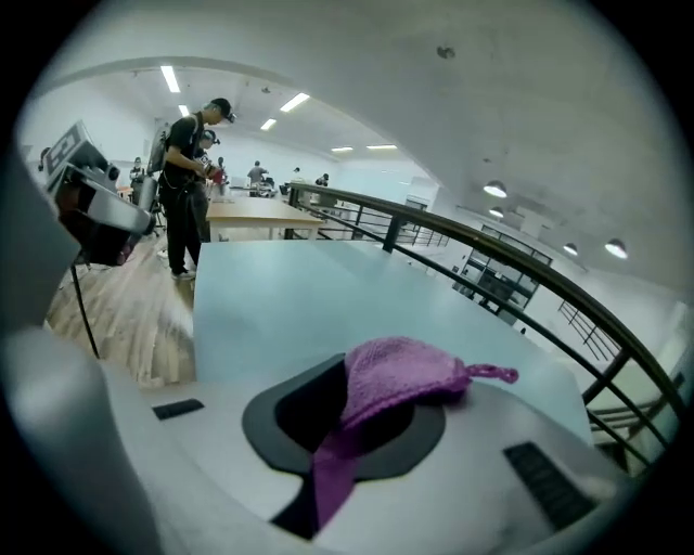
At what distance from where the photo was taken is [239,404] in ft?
0.44

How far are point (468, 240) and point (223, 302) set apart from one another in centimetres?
90.0

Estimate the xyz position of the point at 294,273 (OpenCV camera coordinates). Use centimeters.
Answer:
(-14.4, -0.1, 43.0)

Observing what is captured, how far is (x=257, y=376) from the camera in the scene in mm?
175

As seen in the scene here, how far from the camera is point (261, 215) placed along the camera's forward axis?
1015mm

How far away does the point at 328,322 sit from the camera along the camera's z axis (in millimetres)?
304

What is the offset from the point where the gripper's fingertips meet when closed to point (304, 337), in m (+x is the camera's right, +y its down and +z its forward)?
(-0.065, 0.053, 0.150)

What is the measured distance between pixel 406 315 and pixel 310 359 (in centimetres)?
25.9

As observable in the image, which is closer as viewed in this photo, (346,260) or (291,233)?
(346,260)

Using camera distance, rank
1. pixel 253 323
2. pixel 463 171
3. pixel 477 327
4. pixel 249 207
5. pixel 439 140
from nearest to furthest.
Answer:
pixel 253 323
pixel 477 327
pixel 249 207
pixel 439 140
pixel 463 171

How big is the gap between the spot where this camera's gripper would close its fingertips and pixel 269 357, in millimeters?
158

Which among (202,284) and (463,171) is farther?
(463,171)

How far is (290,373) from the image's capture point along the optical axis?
194 millimetres

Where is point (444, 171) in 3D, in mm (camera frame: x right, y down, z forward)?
(2550, -2711, 3544)

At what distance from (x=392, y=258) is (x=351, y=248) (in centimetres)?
20.7

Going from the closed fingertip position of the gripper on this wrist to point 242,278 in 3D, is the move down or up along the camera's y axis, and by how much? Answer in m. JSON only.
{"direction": "up", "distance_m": 0.044}

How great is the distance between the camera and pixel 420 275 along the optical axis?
682 millimetres

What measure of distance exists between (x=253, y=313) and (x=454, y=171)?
5391mm

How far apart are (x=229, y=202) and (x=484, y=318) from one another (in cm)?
191.2

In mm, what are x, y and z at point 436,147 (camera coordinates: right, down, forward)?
(1905, -2711, 2735)

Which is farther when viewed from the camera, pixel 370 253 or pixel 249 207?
pixel 249 207

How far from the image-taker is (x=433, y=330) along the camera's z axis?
1.165 ft

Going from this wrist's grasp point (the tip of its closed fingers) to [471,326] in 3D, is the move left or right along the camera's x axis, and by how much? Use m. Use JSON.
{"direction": "right", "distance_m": 0.372}

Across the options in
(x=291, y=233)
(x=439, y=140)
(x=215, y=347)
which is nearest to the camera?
(x=215, y=347)

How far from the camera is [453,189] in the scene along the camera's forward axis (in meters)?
4.44

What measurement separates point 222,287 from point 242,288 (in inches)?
1.67

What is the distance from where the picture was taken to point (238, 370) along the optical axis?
0.564 ft
